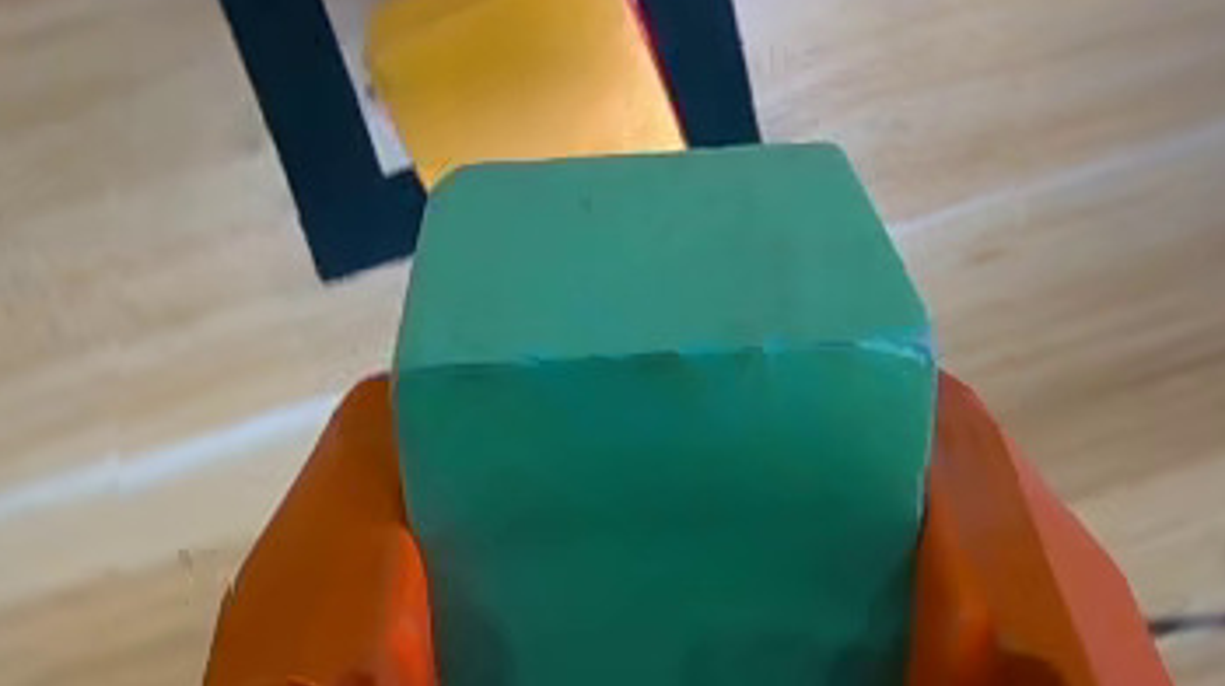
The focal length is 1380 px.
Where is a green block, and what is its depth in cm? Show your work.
Location: (663, 358)
Endpoints: (405, 465), (930, 438)
Size in the image = √((930 − 405)² + (465 − 438)²) = 526 px
True size ≈ 4.2 cm
Distance from the camera = focal length × true size / size in the image = 1380 × 4.2 / 526 = 11.0 cm
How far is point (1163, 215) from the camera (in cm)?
32.7
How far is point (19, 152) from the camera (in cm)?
28.5
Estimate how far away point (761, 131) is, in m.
0.304
